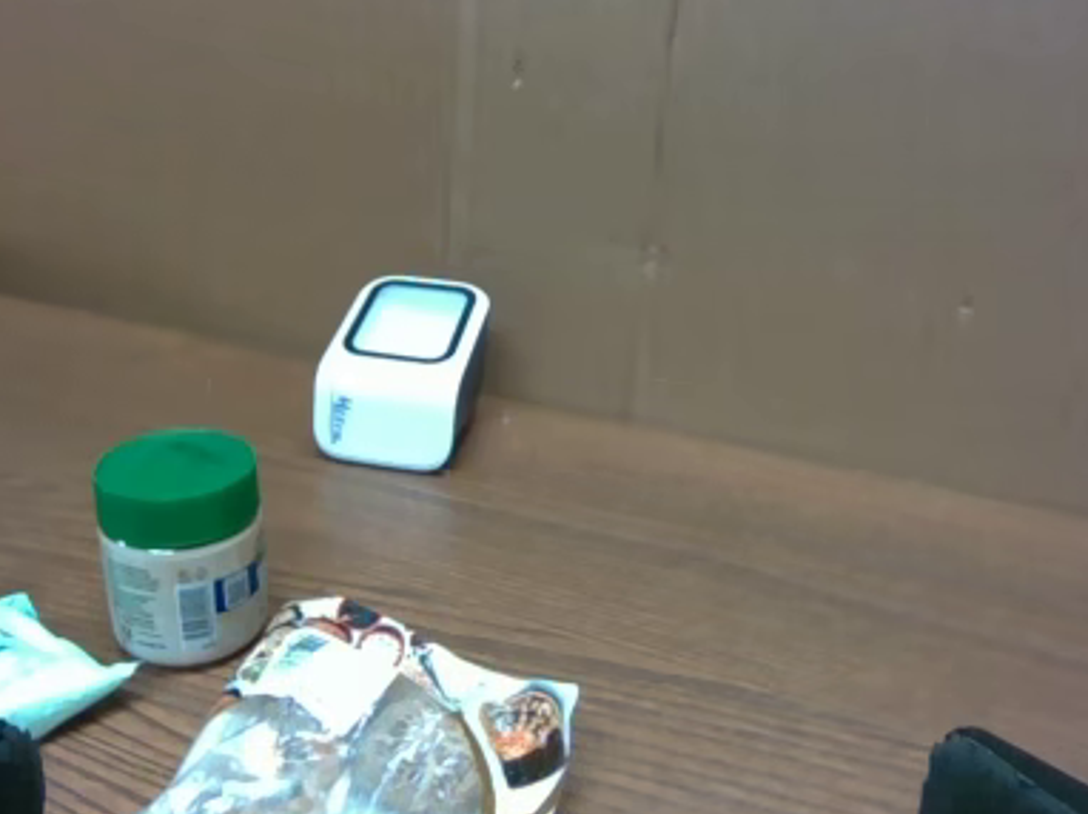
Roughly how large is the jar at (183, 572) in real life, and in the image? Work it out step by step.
Real size ≈ 10.1 cm
Endpoints: (171, 430), (192, 665)
Apparent size = √((192 − 171)² + (665 − 430)²) = 236 px
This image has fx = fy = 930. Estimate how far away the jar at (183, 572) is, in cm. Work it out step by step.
Depth = focal length × real size ÷ apparent size = 930 × 10.1 ÷ 236 = 39.8 cm
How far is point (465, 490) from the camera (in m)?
0.551
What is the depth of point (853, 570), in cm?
48.5
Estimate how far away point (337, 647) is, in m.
0.352
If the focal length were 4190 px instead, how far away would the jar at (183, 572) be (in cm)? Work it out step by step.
Depth = focal length × real size ÷ apparent size = 4190 × 10.1 ÷ 236 = 179.3 cm
